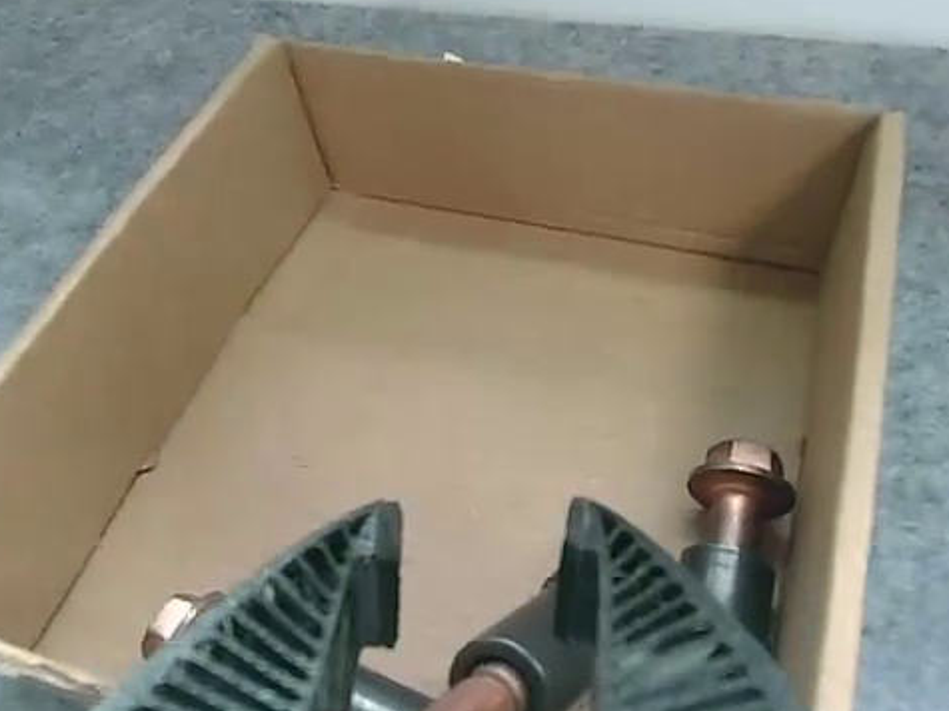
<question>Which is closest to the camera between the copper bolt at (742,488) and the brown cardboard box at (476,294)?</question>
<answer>the copper bolt</answer>
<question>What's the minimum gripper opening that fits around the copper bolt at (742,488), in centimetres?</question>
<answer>1.6 cm</answer>
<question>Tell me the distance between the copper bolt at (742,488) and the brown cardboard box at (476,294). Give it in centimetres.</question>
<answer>8.9 cm</answer>
